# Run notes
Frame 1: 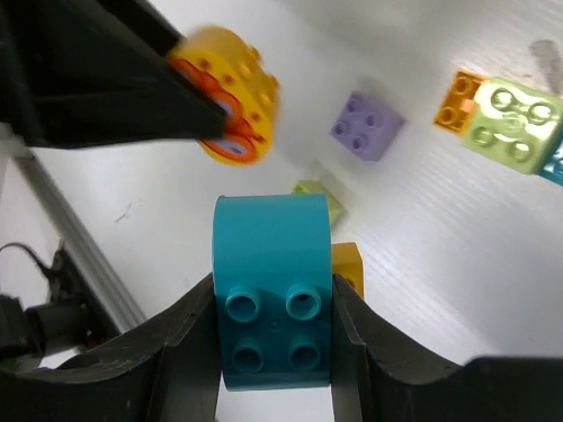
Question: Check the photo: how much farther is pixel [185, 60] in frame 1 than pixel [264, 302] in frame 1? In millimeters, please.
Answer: 77

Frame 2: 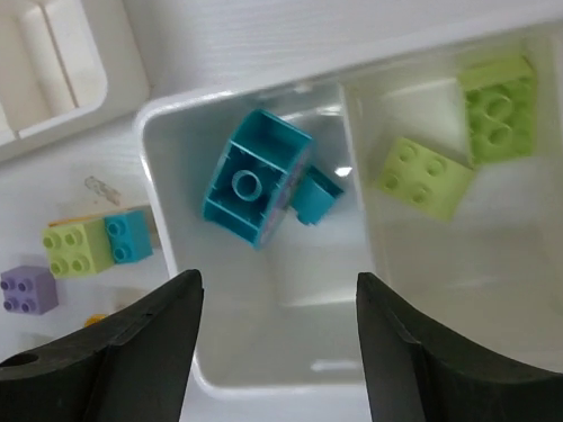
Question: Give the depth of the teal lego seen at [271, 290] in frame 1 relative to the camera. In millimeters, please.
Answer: 116

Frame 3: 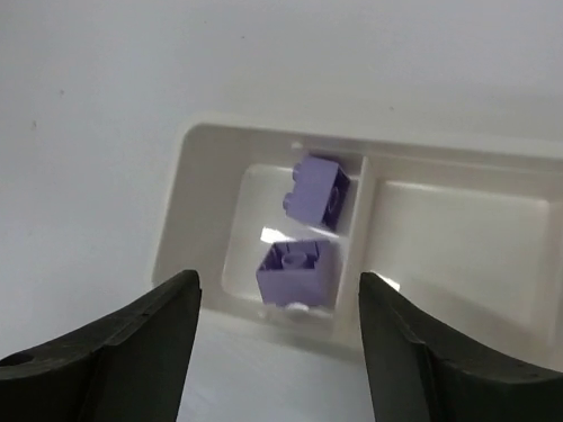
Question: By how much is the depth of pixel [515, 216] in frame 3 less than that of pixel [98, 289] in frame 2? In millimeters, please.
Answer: 125

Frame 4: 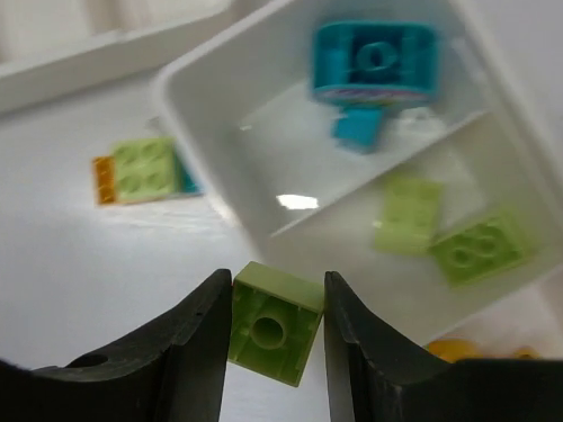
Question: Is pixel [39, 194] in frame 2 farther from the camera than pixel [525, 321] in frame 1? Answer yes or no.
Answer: yes

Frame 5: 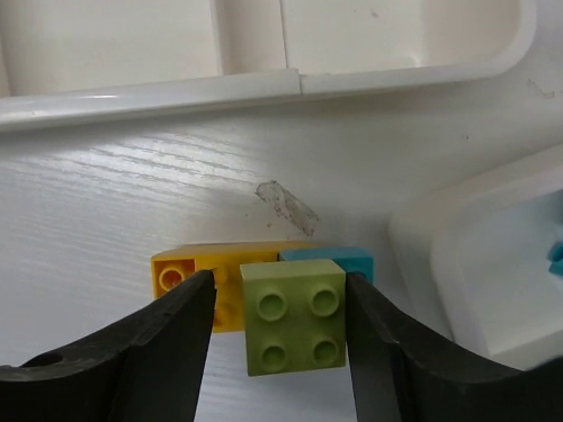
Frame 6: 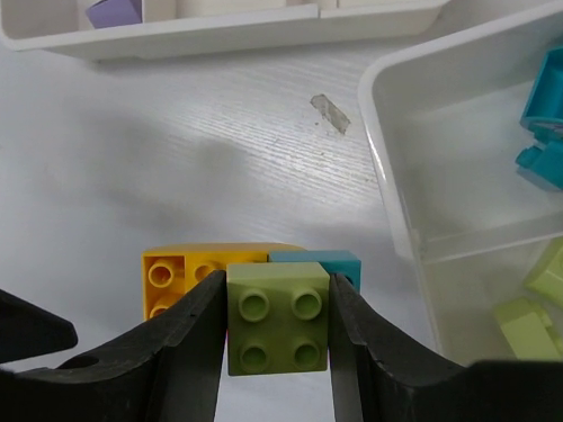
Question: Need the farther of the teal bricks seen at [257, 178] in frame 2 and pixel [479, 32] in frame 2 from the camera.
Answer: teal bricks seen at [257, 178] in frame 2

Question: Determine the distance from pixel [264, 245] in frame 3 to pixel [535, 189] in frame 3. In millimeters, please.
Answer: 138

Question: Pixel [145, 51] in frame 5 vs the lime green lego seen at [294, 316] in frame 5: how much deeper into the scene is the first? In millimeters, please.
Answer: 46

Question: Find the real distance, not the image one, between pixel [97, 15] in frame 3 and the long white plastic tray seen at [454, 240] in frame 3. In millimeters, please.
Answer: 292

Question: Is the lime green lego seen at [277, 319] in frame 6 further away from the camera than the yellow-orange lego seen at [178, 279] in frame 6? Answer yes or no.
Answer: no

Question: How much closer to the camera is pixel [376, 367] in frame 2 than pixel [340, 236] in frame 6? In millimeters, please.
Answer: 174

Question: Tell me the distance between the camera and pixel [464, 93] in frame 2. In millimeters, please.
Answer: 210

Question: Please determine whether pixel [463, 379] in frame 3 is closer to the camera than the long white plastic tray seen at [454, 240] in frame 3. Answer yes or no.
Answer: yes

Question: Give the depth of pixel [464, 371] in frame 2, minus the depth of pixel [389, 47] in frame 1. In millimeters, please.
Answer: -208

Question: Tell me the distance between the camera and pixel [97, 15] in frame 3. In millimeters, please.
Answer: 327

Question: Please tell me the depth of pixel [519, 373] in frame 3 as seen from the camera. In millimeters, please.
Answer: 65

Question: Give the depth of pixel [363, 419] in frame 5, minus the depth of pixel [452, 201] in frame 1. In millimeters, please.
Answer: -154

